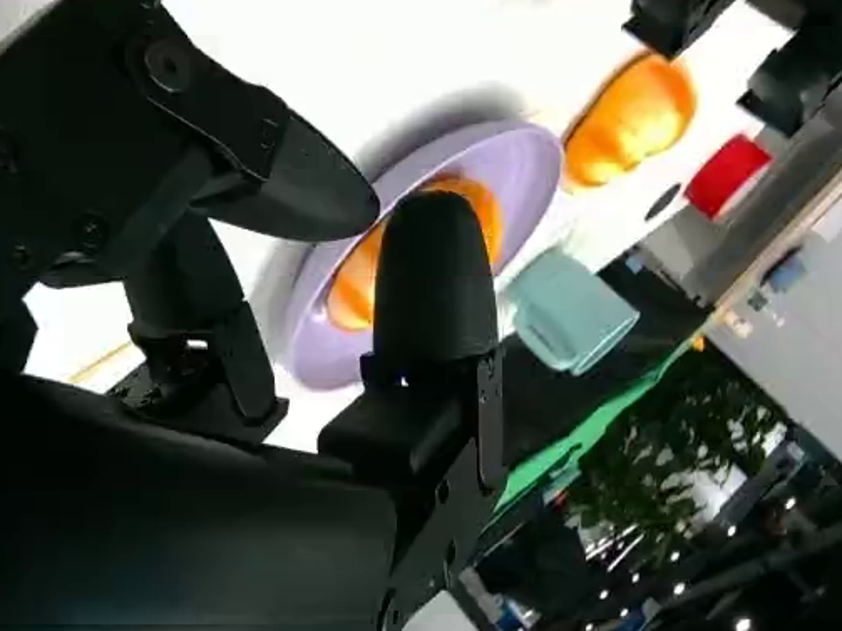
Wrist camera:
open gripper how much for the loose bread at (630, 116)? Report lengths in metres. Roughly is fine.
0.05 m
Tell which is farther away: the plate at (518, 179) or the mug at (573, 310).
the mug
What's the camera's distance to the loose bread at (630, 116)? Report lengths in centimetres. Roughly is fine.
39 cm
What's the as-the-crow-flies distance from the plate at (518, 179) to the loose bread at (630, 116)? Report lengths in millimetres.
81 mm
